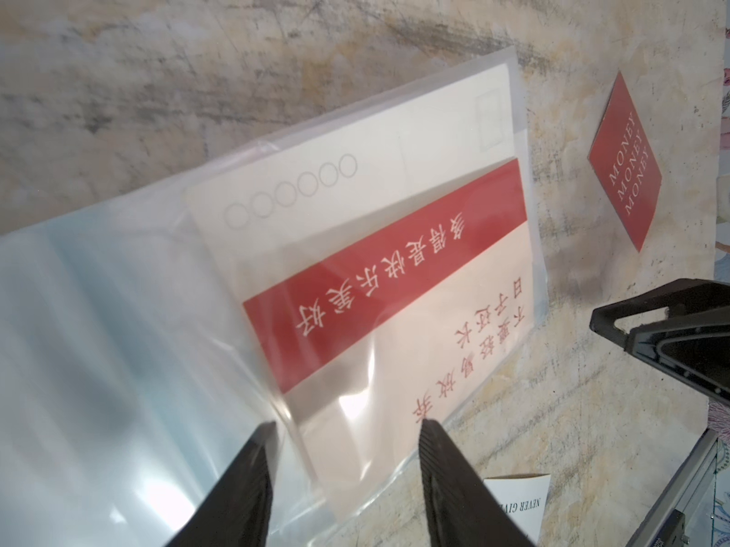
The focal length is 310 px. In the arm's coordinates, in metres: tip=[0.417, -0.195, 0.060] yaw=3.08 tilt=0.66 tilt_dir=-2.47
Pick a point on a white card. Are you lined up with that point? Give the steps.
White card: at (516, 497)
Where the gripper would land if it went straight down: (333, 421)
Gap right in the picture ~ 0.172 m
Gap up in the picture ~ -0.118 m
Picture right, in the arm's axes = (cos(yaw), sin(yaw)) = (cos(3.08), sin(3.08)) = (-0.998, 0.062)
Picture up, in the arm's axes = (-sin(yaw), cos(yaw)) = (-0.062, -0.998)
Move = gap right * picture right + gap up * picture up = 0.172 * (-0.998, 0.062) + (-0.118) * (-0.062, -0.998) = (-0.164, 0.128) m
Target = tip + move = (0.417, -0.195) + (-0.164, 0.128) = (0.253, -0.067) m
Length of the move = sqrt((-0.164)**2 + 0.128**2) = 0.208 m
Lined up (within 0.02 m)? 0.208 >= 0.02, so no
